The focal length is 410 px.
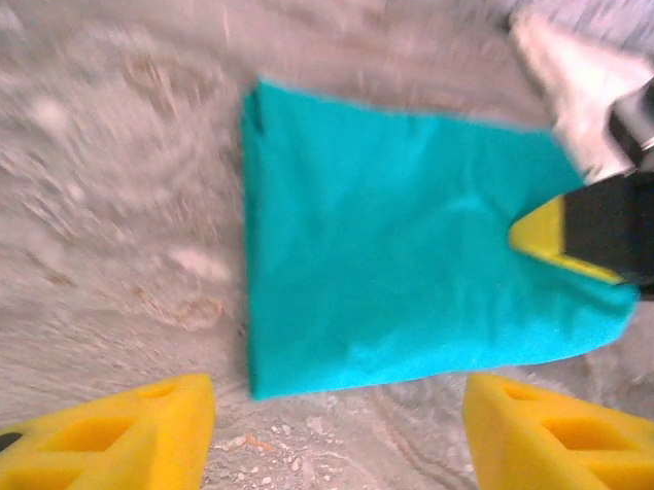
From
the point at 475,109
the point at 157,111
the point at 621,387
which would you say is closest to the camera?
the point at 157,111

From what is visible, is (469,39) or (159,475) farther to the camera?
(469,39)

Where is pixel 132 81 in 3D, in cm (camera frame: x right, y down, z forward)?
(-11.5, -9.6, 23.8)

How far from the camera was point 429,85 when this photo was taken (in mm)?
356

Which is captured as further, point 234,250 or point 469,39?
point 469,39

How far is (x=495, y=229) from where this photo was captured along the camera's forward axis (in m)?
0.25

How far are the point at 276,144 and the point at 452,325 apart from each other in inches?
5.63

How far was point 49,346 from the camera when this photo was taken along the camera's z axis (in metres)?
0.18

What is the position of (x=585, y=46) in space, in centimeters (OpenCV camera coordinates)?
(32.1, -24.6, 49.1)

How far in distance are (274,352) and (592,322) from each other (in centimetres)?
18.1

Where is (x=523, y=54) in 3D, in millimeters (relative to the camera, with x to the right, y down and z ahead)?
(219, -212, 441)

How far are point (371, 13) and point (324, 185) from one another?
0.21m

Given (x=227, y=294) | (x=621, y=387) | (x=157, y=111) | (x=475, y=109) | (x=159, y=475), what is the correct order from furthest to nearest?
(x=475, y=109) → (x=621, y=387) → (x=157, y=111) → (x=227, y=294) → (x=159, y=475)

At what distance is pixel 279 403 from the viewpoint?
206 mm

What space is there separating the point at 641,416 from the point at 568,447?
0.34m

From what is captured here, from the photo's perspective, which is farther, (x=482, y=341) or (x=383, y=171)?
(x=383, y=171)

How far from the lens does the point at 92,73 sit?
22.9cm

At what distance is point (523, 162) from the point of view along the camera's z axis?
0.27 m

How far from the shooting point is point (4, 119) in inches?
7.92

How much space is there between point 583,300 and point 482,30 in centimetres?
33.5

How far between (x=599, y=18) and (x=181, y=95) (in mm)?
547

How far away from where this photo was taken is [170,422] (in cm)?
7.3

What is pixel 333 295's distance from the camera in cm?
21.4
